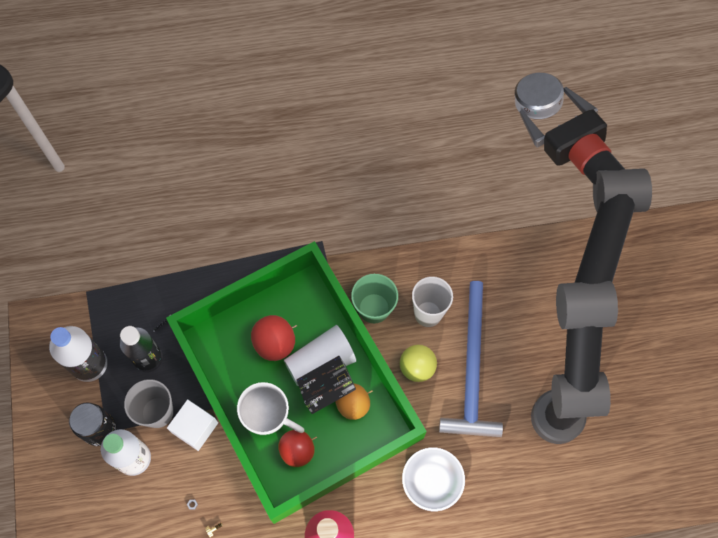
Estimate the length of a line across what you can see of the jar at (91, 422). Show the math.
True size: about 5.9 cm
Endpoints: (78, 436), (103, 410)
Size in the image = sqrt((103 - 78)^2 + (436 - 410)^2) = 36 px
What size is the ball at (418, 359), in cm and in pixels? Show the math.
True size: about 6.4 cm
Endpoints: (418, 345), (418, 381)
Size in the image = 381 - 345 = 36 px
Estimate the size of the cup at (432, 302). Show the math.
True size: about 9.1 cm
Endpoints: (432, 277), (432, 326)
Size in the image = 326 - 277 = 49 px
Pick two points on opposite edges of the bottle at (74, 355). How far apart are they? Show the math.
True size: about 6.3 cm
Endpoints: (63, 366), (91, 339)
Size in the image = sqrt((91 - 63)^2 + (366 - 339)^2) = 39 px
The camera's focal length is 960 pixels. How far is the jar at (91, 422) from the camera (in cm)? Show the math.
Depth = focal length * true size / size in the image = 960 * 5.9 / 36 = 157.3 cm
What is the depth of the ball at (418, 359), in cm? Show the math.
Depth = focal length * true size / size in the image = 960 * 6.4 / 36 = 170.7 cm
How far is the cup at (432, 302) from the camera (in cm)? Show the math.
Depth = focal length * true size / size in the image = 960 * 9.1 / 49 = 178.3 cm
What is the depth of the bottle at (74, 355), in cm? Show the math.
Depth = focal length * true size / size in the image = 960 * 6.3 / 39 = 155.1 cm
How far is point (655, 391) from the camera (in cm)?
173.9
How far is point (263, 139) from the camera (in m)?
2.694
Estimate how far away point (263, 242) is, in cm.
258.8
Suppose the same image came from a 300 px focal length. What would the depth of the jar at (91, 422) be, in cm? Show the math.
Depth = focal length * true size / size in the image = 300 * 5.9 / 36 = 49.2 cm
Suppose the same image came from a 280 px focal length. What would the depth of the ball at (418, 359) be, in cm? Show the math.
Depth = focal length * true size / size in the image = 280 * 6.4 / 36 = 49.8 cm
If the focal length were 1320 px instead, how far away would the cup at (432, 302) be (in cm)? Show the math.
Depth = focal length * true size / size in the image = 1320 * 9.1 / 49 = 245.1 cm
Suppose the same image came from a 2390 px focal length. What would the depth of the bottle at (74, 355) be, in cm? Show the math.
Depth = focal length * true size / size in the image = 2390 * 6.3 / 39 = 386.1 cm
